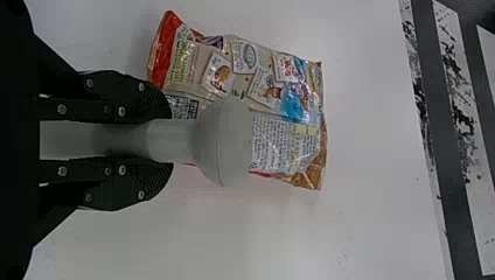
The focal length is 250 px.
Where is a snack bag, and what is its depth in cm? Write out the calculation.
Location: (204, 68)
Opposite edges: (148, 70), (326, 131)
Size in pixels = √((326 − 148)² + (131 − 70)²) = 188 px
Actual size ≈ 20.2 cm
Distance from the camera = focal length × actual size / size in pixels = 250 × 20.2 / 188 = 26.9 cm
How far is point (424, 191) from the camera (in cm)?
43.4
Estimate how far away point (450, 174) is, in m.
1.799
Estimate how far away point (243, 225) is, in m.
0.283
